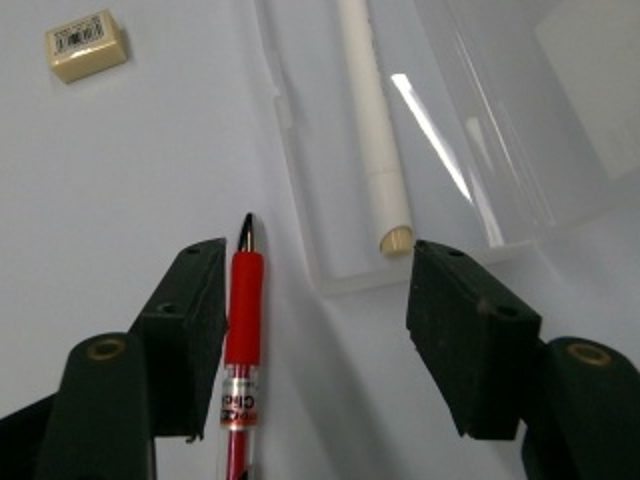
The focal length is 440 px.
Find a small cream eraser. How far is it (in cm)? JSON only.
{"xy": [87, 51], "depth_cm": 19.4}
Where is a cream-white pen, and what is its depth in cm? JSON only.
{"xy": [381, 155], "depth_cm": 16.1}
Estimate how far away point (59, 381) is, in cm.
15.8
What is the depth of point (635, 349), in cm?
13.4
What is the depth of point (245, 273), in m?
0.15
